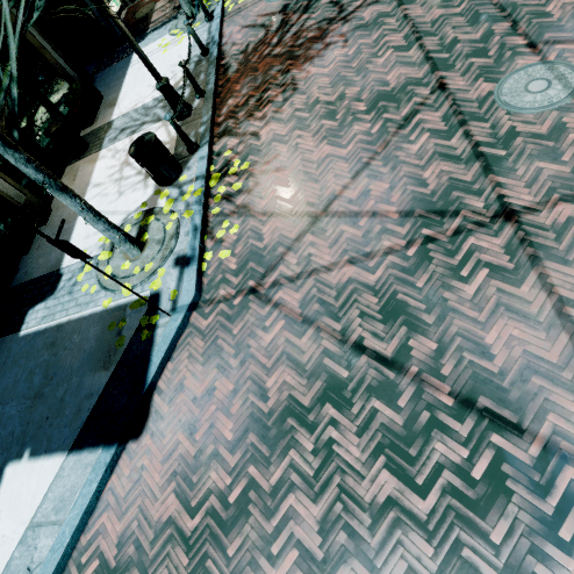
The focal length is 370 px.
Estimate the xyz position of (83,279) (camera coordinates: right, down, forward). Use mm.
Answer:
(-3852, -148, 7051)

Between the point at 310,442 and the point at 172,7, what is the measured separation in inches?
602

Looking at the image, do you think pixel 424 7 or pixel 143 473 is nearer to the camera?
pixel 143 473

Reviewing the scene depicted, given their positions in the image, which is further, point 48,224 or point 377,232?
point 48,224

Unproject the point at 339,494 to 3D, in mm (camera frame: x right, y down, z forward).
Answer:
(522, 2042, 3690)

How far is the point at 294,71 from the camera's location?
25.8 feet

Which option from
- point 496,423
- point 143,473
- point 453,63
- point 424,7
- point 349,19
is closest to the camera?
point 496,423

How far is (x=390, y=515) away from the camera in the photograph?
344 cm

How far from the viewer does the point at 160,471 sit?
4.61 metres

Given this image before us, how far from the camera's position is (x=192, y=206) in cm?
675

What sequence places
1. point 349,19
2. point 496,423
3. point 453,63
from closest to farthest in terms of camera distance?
point 496,423
point 453,63
point 349,19

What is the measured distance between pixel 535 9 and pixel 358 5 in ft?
12.4

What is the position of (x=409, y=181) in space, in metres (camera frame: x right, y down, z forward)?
(1.73, -1.48, 5.20)

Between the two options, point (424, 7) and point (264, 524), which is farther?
point (424, 7)

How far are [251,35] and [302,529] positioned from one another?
10.8 m

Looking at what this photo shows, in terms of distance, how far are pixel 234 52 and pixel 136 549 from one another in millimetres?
10434

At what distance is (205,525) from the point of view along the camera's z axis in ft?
13.4

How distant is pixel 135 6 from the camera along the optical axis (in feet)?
49.6

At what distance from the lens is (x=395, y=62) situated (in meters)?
6.63

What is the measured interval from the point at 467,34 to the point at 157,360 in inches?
286

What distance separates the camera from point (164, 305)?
5.81 m

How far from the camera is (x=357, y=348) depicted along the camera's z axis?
4340mm

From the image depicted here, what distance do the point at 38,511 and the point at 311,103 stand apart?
25.3 feet
